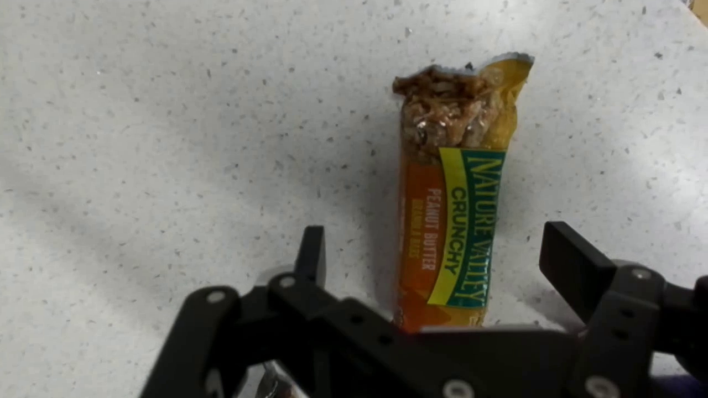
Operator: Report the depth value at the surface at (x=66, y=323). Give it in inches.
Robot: Roughly 9.1 inches.
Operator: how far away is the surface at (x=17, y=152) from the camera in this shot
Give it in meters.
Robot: Close to 0.205 meters.
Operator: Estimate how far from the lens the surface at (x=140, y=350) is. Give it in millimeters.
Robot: 229 millimeters.
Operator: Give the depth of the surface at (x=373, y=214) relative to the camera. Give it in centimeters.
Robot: Somewhere near 18.8 centimeters.
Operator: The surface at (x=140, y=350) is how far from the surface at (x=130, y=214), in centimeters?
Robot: Best guess: 8.2 centimeters.
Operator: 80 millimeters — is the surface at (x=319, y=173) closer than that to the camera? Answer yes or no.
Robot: no
